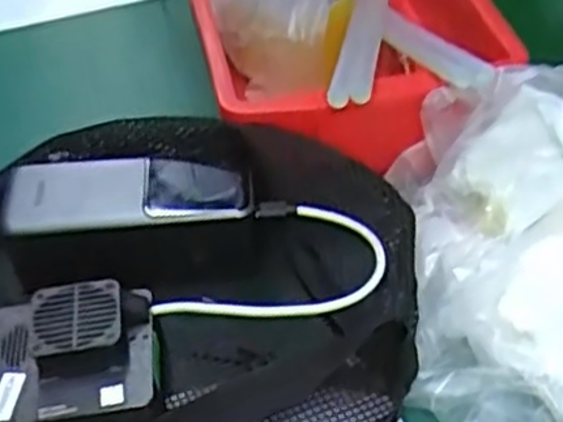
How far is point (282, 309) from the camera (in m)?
0.413
